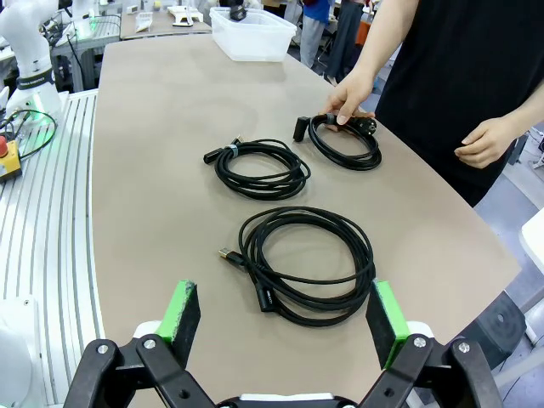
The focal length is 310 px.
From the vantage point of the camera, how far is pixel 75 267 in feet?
1.462

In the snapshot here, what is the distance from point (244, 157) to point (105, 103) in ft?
1.155

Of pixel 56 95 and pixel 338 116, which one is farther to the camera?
pixel 56 95

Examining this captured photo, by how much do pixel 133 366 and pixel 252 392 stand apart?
7.64 inches

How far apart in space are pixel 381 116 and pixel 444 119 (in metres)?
0.197

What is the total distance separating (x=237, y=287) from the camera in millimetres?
317

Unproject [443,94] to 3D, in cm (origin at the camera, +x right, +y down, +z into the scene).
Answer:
(38.0, -26.2, 58.1)

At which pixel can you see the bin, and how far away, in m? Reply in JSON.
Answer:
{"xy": [253, 32], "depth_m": 0.740}

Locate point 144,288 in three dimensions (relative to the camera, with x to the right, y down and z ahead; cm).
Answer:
(-13.5, 8.0, 29.5)

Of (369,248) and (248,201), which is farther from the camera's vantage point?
(248,201)

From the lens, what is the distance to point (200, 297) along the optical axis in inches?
11.84

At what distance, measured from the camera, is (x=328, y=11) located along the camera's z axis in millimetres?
2936

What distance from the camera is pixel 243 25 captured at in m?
0.717

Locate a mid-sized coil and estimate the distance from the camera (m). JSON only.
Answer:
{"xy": [256, 167], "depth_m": 0.467}

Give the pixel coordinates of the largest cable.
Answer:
(306, 264)

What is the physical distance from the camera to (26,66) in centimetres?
60.9

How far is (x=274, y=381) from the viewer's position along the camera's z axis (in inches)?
9.90

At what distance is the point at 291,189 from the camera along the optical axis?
1.394ft

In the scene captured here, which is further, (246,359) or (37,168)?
(37,168)

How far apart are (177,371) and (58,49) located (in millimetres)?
2075
